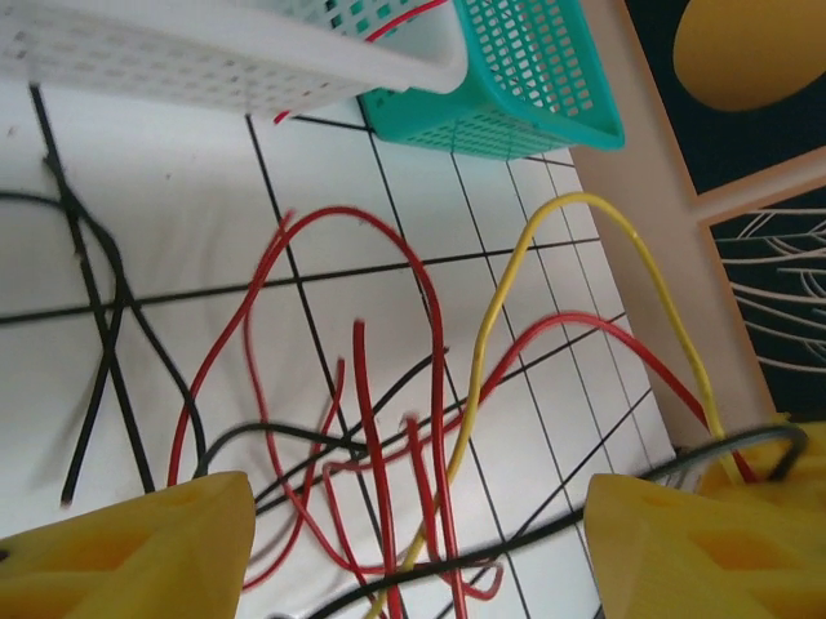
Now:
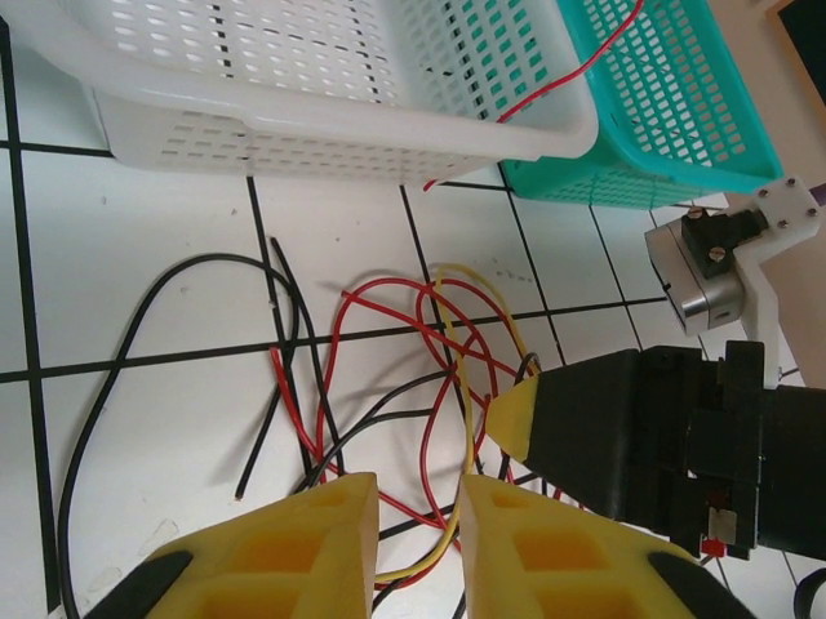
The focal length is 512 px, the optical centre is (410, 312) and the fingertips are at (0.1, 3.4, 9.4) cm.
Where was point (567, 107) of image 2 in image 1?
[435, 37]
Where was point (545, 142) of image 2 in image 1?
[415, 71]
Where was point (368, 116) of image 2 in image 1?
[199, 11]
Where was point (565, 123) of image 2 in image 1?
[435, 54]
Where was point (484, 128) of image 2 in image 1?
[348, 45]
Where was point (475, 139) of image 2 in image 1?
[338, 58]
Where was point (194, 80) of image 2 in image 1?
out of view
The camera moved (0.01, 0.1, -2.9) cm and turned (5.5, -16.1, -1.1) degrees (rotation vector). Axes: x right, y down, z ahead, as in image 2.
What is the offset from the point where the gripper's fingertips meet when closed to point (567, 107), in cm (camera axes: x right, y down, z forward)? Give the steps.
In image 1: (435, 37)
Lens distortion: small
Corrected for the turn = (435, 37) rotated by (-5.5, 16.1, 1.1) degrees = (586, 86)
Disparity in y = 86 - 107 = -21 px
Pixels from centre = 86 - 312 = -226 px
Depth = (focal length · move down - pixels from centre · move ahead) / disparity = (512 · 0.1 - (-226) · (-2.9)) / (-21) = (51.2 - 655.4) / (-21) = -604.2 / (-21) = 28.8 cm
Right of the camera = (x - centre x) · depth / focal length = (567 - 410) · 28.8 / 512 = 8.8 cm
Down from the camera = (y - centre y) · depth / focal length = (107 - 312) · 28.8 / 512 = -11.5 cm
Offset = (right, down, depth) - fingertips = (8.8, -11.5, 28.8) - (0.1, 3.4, 9.4) = (8.7, -14.9, 19.4) cm
Would the fingertips close on that exact spot? no
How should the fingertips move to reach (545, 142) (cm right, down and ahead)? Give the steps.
In image 1: (415, 71)
Lens distortion: small
Corrected for the turn = (415, 71) rotated by (-5.5, 16.1, 1.1) degrees = (564, 121)
Disparity in y = 121 - 142 = -21 px
Pixels from centre = 121 - 312 = -191 px
Depth = (focal length · move down - pixels from centre · move ahead) / disparity = (512 · 0.1 - (-191) · (-2.9)) / (-21) = (51.2 - 553.9) / (-21) = -502.7 / (-21) = 23.9 cm
Right of the camera = (x - centre x) · depth / focal length = (545 - 410) · 23.9 / 512 = 6.3 cm
Down from the camera = (y - centre y) · depth / focal length = (142 - 312) · 23.9 / 512 = -7.9 cm
Offset = (right, down, depth) - fingertips = (6.3, -7.9, 23.9) - (0.1, 3.4, 9.4) = (6.2, -11.3, 14.5) cm
Would the fingertips close on that exact spot? no
